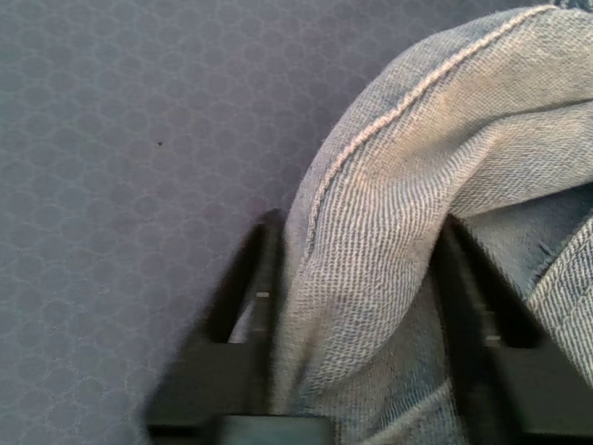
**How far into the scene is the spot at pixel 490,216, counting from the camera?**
114 mm

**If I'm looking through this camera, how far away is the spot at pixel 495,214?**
114 mm

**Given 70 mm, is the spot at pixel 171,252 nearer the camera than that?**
No

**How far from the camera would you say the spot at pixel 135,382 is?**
125 mm

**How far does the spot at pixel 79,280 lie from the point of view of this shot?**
124 mm

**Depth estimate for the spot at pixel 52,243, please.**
123 mm

